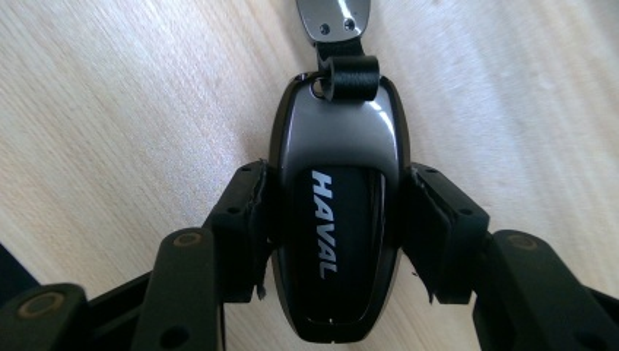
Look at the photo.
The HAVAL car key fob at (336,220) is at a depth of 8.7 centimeters.
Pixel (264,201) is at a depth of 8.6 centimeters.
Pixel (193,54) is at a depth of 11.0 centimeters.
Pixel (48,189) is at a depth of 12.4 centimeters.
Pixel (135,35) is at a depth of 10.8 centimeters.
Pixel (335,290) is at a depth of 9.2 centimeters.
